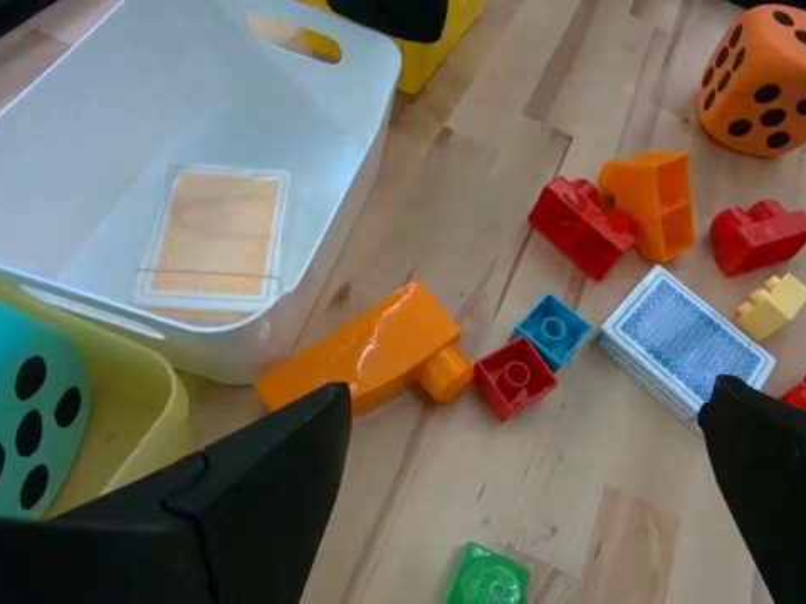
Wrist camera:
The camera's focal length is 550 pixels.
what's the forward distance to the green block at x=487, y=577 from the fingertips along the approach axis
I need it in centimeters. Roughly 7.3 cm
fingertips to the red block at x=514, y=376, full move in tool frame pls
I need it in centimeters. Right: 0.8 cm, down: 7.7 cm and forward: 16.0 cm
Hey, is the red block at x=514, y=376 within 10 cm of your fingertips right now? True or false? False
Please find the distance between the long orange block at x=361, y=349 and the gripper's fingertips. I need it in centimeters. Roughly 16.7 cm
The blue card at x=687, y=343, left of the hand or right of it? Right
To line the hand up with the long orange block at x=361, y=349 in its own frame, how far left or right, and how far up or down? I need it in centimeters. Left: 6.7 cm and down: 5.4 cm
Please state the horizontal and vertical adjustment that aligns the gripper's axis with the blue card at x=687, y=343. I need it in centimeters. Right: 11.1 cm and down: 7.2 cm
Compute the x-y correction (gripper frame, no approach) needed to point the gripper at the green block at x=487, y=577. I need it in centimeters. Left: 0.7 cm and down: 12.4 cm
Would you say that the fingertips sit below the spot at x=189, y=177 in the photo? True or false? True
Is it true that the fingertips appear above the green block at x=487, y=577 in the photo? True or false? True
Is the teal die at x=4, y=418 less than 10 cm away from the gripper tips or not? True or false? False
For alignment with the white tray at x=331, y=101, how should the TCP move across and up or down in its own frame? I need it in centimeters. Left: 10.0 cm and up: 6.0 cm
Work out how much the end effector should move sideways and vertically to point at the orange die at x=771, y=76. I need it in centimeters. Right: 19.3 cm and up: 7.9 cm
